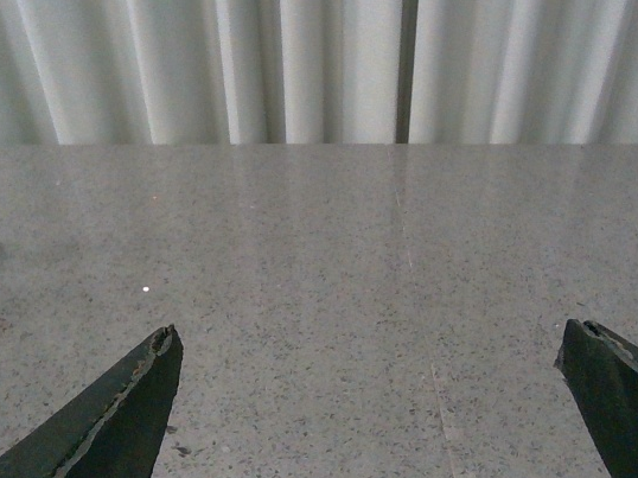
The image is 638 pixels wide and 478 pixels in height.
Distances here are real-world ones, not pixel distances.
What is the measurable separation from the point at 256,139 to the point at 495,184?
343 mm

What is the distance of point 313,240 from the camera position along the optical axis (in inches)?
17.27

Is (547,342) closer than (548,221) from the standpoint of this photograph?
Yes

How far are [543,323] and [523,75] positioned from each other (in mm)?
414

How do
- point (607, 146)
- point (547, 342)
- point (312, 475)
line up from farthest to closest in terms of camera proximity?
point (607, 146) → point (547, 342) → point (312, 475)

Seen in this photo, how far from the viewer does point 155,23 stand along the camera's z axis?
611 millimetres

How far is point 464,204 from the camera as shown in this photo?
49.8 cm

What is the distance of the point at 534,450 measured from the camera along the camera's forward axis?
25.1 cm

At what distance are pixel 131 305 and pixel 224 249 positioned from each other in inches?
3.85

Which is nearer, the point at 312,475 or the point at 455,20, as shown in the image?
the point at 312,475

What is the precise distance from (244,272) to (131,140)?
442mm

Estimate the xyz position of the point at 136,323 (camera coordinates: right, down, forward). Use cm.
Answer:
(-13.2, 6.1, 34.2)

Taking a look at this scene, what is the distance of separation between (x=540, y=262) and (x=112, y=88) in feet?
2.017

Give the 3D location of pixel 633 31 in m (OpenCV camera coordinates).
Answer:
(0.408, -0.269, 0.601)

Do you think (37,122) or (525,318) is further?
(37,122)

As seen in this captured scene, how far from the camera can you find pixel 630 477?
8.3 cm

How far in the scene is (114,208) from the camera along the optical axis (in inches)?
19.68

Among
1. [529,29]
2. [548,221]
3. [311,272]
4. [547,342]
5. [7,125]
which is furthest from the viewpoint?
[7,125]

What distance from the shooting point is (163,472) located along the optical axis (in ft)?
0.797

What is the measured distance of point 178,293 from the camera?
0.372 meters

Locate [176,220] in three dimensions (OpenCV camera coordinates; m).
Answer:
(-0.144, -0.019, 0.474)

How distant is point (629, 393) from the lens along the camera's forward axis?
0.081 m

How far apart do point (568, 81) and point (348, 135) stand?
0.313 m
